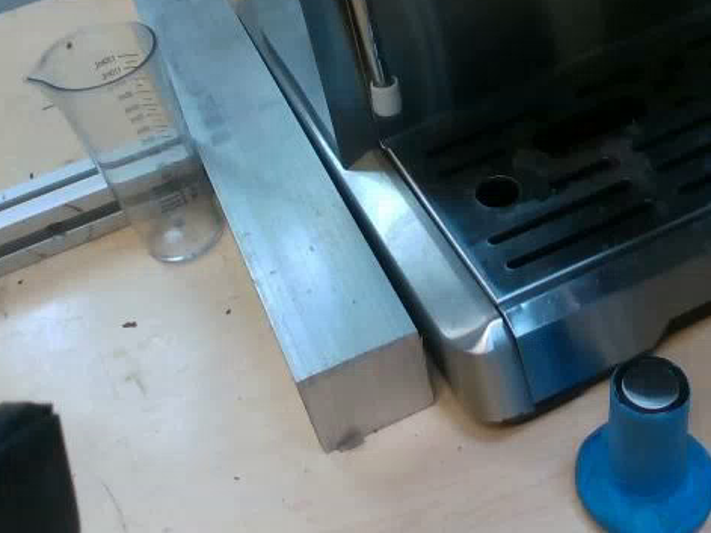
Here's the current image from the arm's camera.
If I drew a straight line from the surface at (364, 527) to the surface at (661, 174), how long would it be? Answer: 18.8 cm
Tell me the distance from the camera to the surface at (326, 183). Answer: 42.0 cm
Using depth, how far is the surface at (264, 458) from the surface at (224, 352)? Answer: 6.3 cm
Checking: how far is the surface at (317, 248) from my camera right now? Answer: 39.3 cm
